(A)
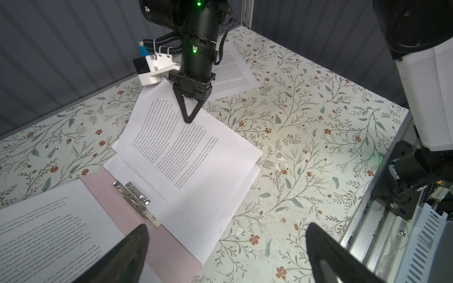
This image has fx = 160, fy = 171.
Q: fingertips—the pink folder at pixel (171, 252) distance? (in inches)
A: 10.2 inches
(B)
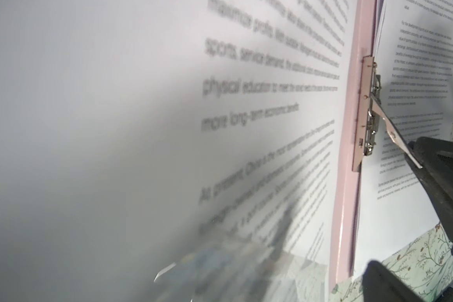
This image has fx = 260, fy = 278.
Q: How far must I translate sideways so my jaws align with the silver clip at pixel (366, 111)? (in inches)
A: right by 4.7 inches
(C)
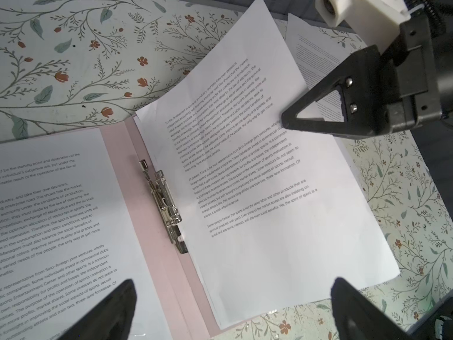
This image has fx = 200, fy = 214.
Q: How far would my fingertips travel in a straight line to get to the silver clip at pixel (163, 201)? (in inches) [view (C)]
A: 8.1 inches
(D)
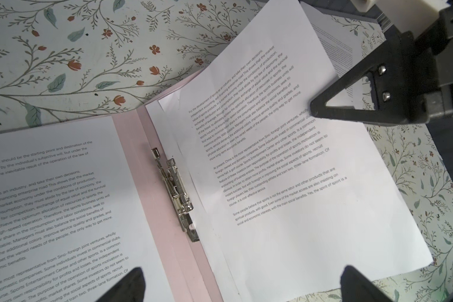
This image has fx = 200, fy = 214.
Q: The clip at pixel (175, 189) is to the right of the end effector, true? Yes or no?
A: no
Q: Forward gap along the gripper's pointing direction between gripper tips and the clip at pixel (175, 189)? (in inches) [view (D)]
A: 6.7 inches
